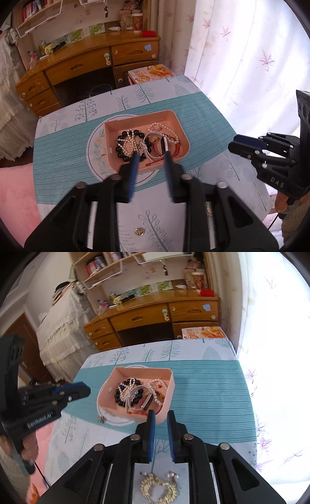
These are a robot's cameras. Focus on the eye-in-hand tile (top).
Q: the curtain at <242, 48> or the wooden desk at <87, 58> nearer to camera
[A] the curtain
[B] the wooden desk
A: A
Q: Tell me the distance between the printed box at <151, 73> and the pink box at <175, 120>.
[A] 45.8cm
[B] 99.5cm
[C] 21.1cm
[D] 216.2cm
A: A
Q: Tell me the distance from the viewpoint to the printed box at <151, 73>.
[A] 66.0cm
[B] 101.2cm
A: A
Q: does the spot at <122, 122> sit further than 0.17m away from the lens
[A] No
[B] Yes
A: B
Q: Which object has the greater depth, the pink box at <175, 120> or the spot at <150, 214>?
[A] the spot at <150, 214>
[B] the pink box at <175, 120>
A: B
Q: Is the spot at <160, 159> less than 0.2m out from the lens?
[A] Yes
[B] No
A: B
